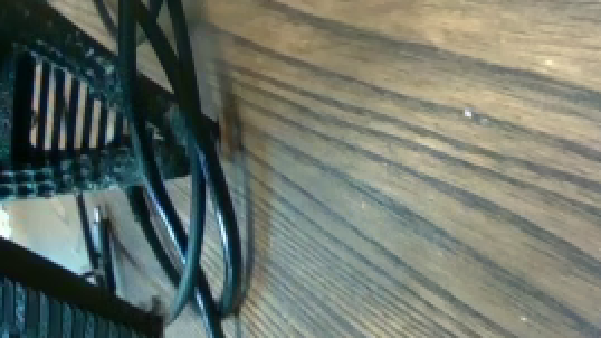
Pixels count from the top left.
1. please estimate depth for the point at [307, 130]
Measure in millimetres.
~159mm
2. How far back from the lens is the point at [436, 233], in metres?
~0.127m
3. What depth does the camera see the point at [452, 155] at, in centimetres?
~11.9cm
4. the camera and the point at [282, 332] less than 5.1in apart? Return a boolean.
false
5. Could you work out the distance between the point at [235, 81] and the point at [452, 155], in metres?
~0.080m
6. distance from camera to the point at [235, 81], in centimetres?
~18.5cm
